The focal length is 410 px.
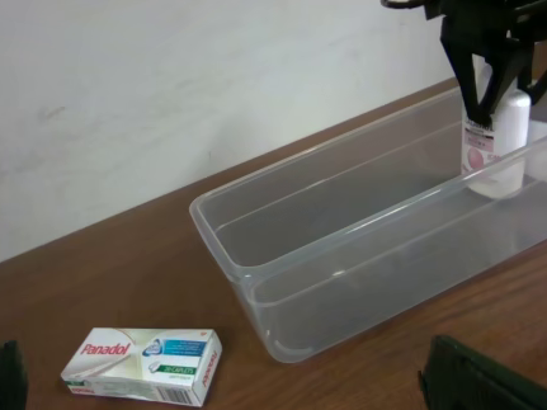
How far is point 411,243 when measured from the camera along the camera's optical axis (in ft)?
0.95

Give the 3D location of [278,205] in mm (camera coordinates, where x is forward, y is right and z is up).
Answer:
(385, 4, 0)

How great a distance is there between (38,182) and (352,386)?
49.7 cm

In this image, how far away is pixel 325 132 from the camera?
2.241 feet

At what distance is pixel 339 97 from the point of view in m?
0.68

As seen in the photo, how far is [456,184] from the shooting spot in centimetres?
27.9

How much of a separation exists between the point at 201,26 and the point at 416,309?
45.3 centimetres

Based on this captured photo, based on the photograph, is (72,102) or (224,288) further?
(72,102)

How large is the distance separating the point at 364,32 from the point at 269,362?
0.54 metres

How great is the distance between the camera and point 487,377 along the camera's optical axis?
77mm

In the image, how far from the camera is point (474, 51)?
33.4 cm

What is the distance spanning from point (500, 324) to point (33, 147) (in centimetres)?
56.1

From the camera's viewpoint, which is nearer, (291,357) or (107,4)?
(291,357)

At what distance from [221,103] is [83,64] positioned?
0.649ft

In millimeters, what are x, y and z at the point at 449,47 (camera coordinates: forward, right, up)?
(344, 138, 125)

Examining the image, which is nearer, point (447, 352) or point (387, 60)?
point (447, 352)

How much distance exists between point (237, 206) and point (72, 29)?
0.34 m

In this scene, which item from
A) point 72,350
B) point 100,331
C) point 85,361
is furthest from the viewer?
point 72,350

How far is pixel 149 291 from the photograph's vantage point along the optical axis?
0.42 metres

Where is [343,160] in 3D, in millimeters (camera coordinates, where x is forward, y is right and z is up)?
(393, 63, 41)

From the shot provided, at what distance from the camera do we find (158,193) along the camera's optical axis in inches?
24.70

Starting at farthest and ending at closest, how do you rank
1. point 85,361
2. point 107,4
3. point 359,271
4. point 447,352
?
point 107,4
point 85,361
point 359,271
point 447,352

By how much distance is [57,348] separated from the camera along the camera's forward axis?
377 mm
